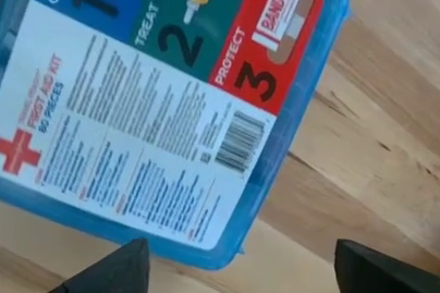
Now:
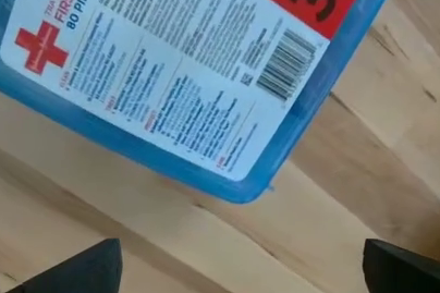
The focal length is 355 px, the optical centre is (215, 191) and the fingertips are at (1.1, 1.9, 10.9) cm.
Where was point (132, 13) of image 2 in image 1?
[96, 113]
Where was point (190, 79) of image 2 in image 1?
[153, 163]
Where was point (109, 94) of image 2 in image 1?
[81, 184]
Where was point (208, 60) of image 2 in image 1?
[168, 145]
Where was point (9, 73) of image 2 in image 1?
out of view
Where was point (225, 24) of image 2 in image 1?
[180, 113]
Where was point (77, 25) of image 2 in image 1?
[48, 129]
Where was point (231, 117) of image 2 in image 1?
[195, 192]
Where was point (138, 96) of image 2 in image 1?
[108, 183]
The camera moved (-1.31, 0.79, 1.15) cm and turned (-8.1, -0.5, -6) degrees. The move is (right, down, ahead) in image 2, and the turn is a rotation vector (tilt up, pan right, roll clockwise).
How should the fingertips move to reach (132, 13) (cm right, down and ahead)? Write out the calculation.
In image 1: (96, 113)
Lens distortion: small
Corrected for the turn = (96, 113) rotated by (8.1, 0.5, 6) degrees = (106, 46)
Disparity in y = 46 - 13 = 33 px
Pixels from centre = 46 - 191 = -145 px
Depth = (focal length * move down - pixels from centre * move ahead) / disparity = (355 * 0.79 - (-145) * 1.15) / 33 = (280.45 - (-166.75)) / 33 = 447.2 / 33 = 13.6 cm
Right of the camera = (x - centre x) * depth / focal length = (132 - 215) * 13.6 / 355 = -3.2 cm
Down from the camera = (y - centre y) * depth / focal length = (13 - 191) * 13.6 / 355 = -6.8 cm
Offset = (right, down, depth) - fingertips = (-3.2, -6.8, 13.6) - (1.1, 1.9, 10.9) = (-4.3, -8.7, 2.7) cm
Between the fingers? no
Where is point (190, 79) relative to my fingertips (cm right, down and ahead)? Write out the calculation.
In image 1: (153, 163)
Lens distortion: small
Corrected for the turn = (153, 163) rotated by (8.1, 0.5, 6) degrees = (161, 105)
Disparity in x = 161 - 190 = -29 px
Pixels from centre = 161 - 215 = -54 px
Depth = (focal length * move right - pixels from centre * move ahead) / disparity = (355 * (-1.31) - (-54) * 1.15) / (-29) = (-465.05 - (-62.1)) / (-29) = -402.95 / (-29) = 13.9 cm
Right of the camera = (x - centre x) * depth / focal length = (190 - 215) * 13.9 / 355 = -1.0 cm
Down from the camera = (y - centre y) * depth / focal length = (79 - 191) * 13.9 / 355 = -4.4 cm
Offset = (right, down, depth) - fingertips = (-1.0, -4.4, 13.9) - (1.1, 1.9, 10.9) = (-2.1, -6.3, 3.0) cm
Between the fingers? no
